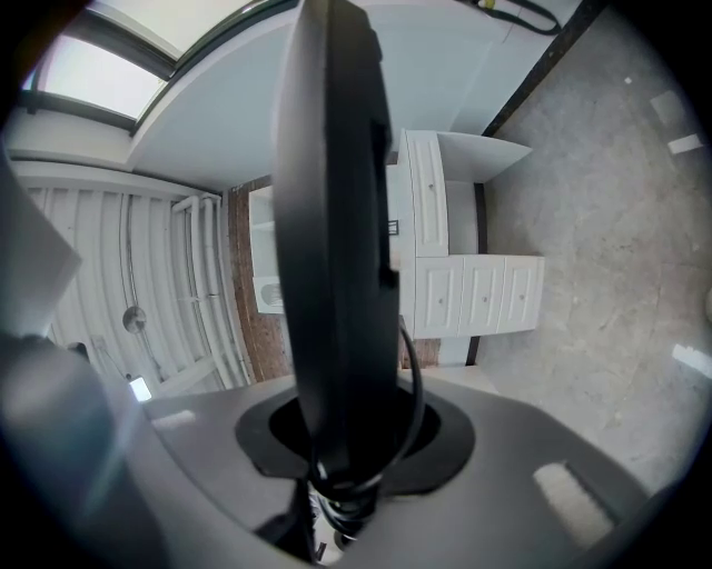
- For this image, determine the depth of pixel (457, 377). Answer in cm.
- About 115.8 centimeters from the camera.
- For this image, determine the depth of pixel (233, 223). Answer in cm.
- About 153.0 centimeters from the camera.
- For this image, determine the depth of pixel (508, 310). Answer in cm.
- About 65.0 centimeters from the camera.
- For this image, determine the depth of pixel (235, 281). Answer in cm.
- About 162.4 centimeters from the camera.
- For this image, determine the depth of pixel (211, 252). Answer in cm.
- About 132.4 centimeters from the camera.
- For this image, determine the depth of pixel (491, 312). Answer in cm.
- About 66.7 centimeters from the camera.
